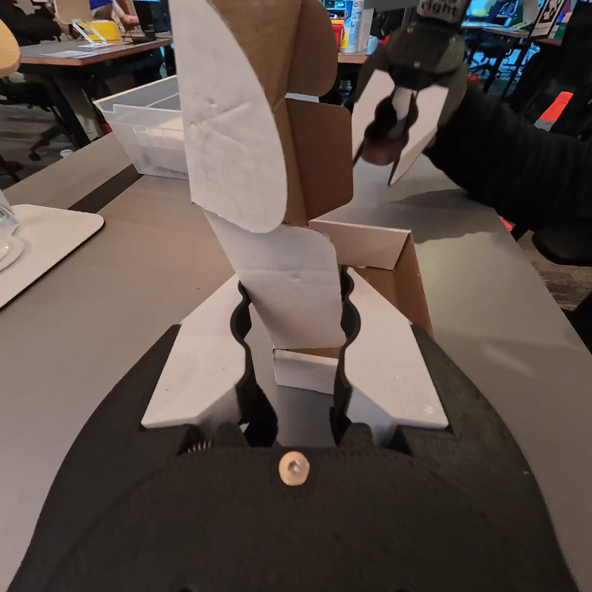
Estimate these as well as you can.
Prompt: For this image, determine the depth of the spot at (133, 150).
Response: 15.6 in

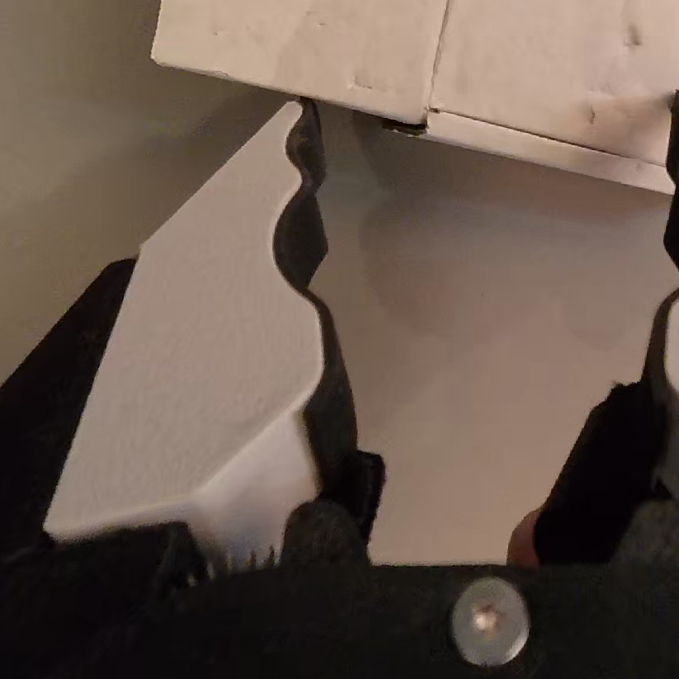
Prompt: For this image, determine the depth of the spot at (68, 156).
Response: 6.8 in

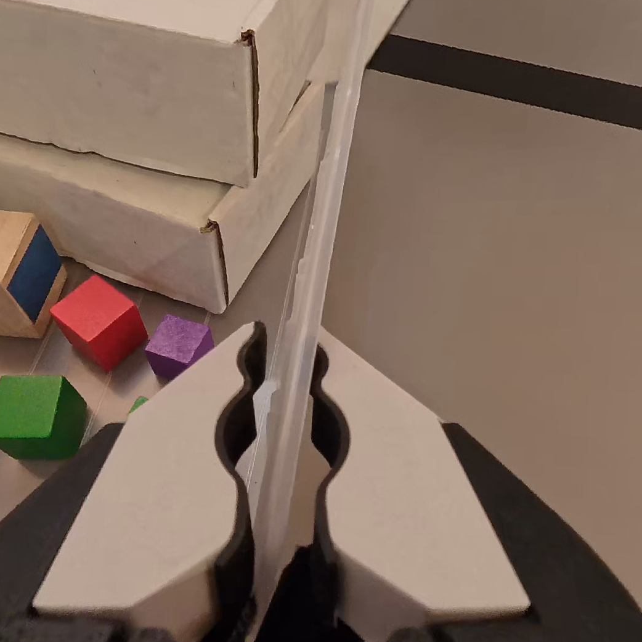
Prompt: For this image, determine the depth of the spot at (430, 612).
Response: 2.4 in

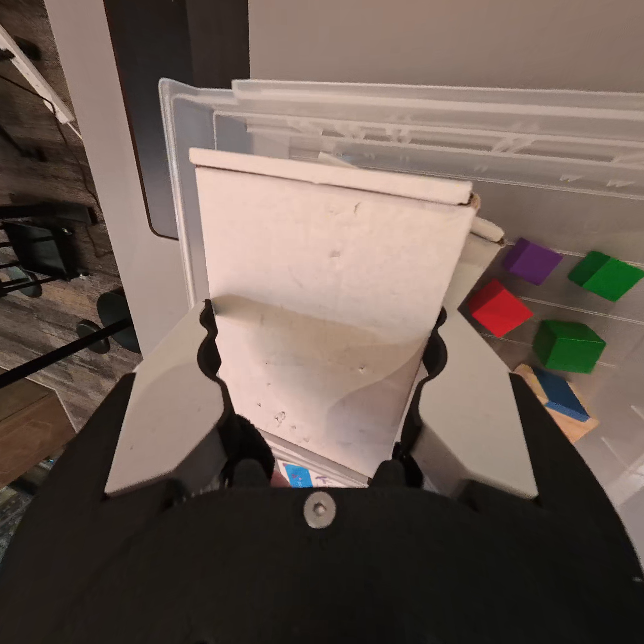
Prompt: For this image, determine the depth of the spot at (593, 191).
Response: 6.2 in

